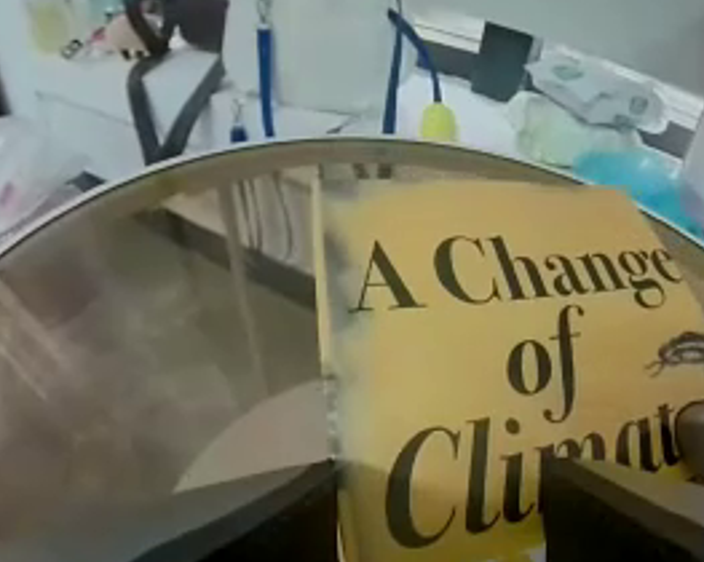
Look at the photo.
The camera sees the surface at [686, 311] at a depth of 0.13 m.
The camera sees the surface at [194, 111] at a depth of 0.53 m.
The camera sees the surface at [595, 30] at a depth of 0.40 m.
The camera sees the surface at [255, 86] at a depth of 0.48 m.
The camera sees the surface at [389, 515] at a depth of 0.10 m.
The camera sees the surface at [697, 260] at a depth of 0.25 m.
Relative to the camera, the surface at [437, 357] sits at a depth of 0.12 m.
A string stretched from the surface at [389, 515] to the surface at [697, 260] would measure 0.32 m.
